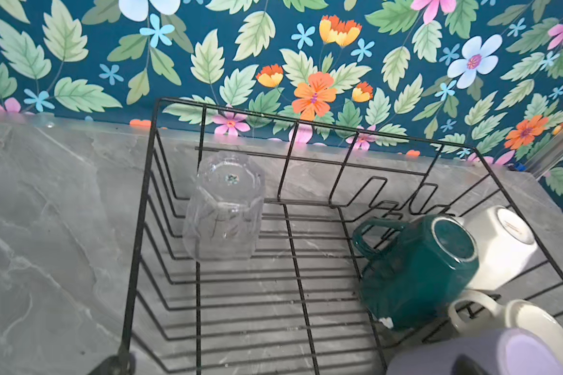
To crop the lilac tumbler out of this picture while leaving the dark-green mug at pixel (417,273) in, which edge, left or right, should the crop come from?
right

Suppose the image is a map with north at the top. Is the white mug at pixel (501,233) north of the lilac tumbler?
yes

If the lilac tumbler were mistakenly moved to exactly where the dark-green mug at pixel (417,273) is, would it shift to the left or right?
left

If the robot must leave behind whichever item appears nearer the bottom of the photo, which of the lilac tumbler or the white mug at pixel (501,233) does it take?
the white mug

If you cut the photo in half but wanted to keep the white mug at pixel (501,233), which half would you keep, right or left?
right

